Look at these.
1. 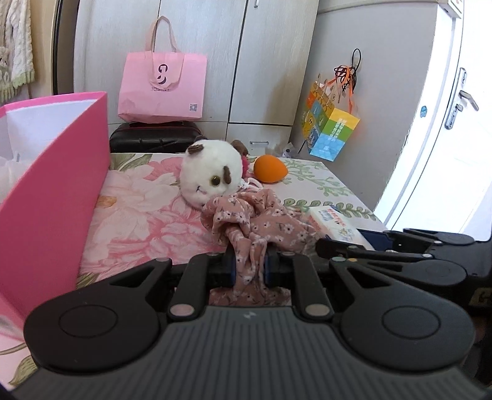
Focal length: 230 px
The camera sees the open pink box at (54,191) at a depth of 0.122 m.
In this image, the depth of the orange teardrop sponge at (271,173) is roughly 0.323 m.
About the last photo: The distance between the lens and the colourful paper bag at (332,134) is 0.712 m.
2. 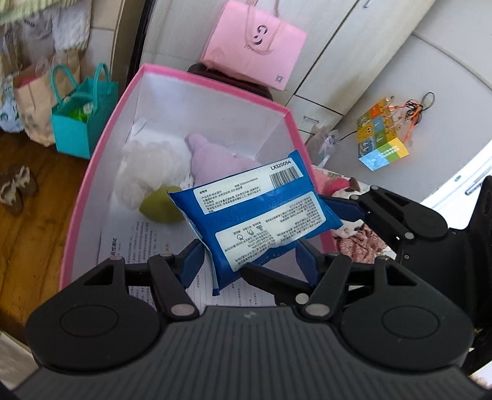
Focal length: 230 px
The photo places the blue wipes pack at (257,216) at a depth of 0.168 m.
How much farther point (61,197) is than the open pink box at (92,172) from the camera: 0.620 m.
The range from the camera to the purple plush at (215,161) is 0.289 m.
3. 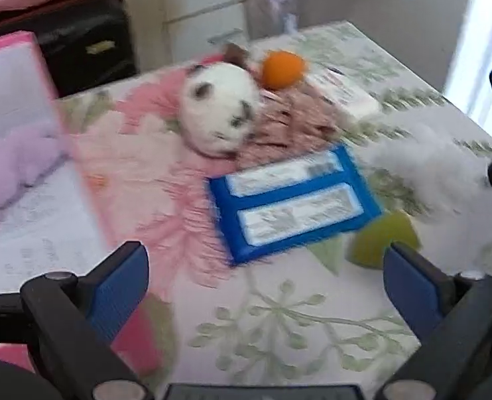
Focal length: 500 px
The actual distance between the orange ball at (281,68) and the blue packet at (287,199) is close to 0.167 m.
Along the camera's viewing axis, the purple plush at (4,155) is 0.397 m out.
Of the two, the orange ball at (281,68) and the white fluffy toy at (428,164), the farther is the orange ball.
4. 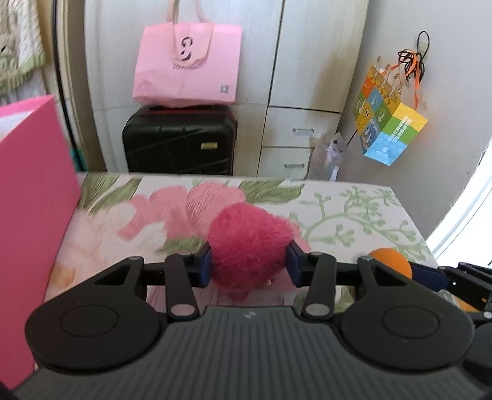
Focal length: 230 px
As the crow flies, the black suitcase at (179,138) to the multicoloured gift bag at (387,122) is 0.570 m.
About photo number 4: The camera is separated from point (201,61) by 0.588 m.
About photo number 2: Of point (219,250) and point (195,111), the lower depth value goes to point (219,250).
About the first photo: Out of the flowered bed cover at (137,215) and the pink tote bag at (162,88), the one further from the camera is the pink tote bag.
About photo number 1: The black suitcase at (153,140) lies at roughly 0.729 m from the camera.
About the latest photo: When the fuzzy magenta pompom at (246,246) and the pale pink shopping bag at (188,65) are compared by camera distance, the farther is the pale pink shopping bag.
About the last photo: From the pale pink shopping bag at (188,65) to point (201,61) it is 0.040 m.
